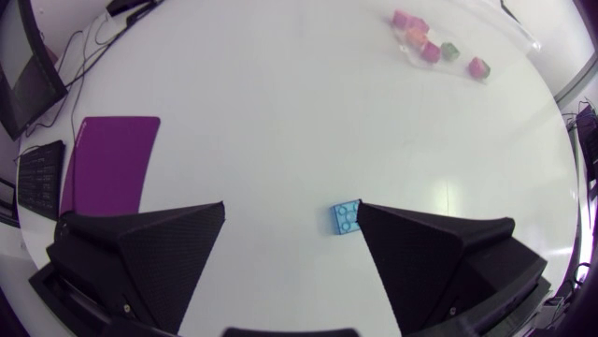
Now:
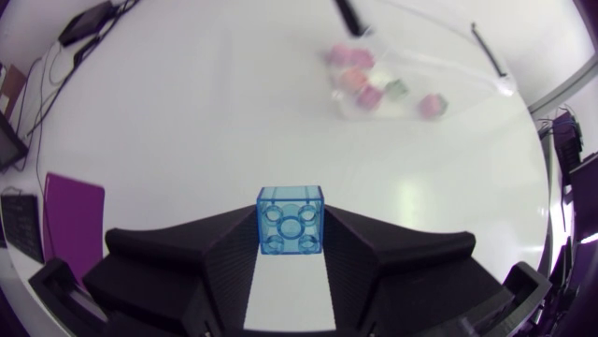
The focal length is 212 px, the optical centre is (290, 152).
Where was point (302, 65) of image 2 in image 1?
[370, 24]
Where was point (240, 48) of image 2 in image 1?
[313, 7]
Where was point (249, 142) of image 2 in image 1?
[335, 72]
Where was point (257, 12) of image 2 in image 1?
out of view
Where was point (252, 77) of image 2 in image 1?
[329, 27]
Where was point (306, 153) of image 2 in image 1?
[387, 86]
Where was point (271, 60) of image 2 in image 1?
[343, 17]
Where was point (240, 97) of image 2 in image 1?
[321, 39]
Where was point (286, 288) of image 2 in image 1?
hidden
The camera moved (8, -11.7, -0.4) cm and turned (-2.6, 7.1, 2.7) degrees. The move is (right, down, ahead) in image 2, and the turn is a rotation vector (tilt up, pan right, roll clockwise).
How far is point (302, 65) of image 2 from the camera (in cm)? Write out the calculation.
Same point in image 1: (370, 24)
Lens distortion: too large to triangulate
Estimated depth ≈ 34.2 cm
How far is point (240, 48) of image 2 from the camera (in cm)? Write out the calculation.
Same point in image 1: (313, 7)
Lens distortion: too large to triangulate
Estimated depth ≈ 34.4 cm
